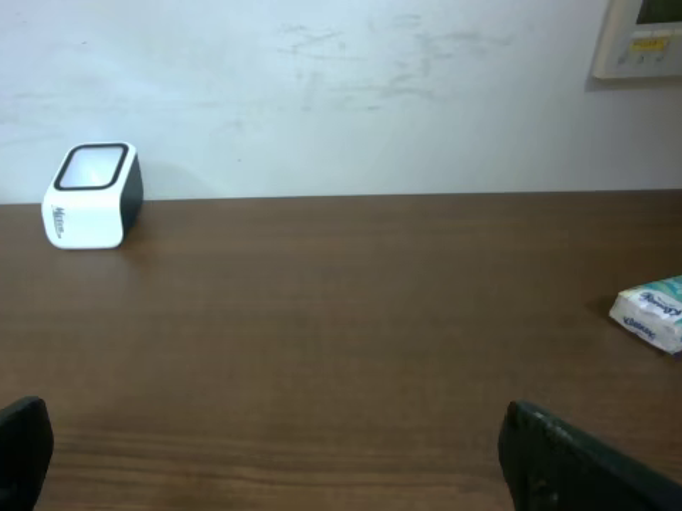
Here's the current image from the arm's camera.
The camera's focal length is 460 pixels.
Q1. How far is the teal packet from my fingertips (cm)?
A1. 38.4 cm

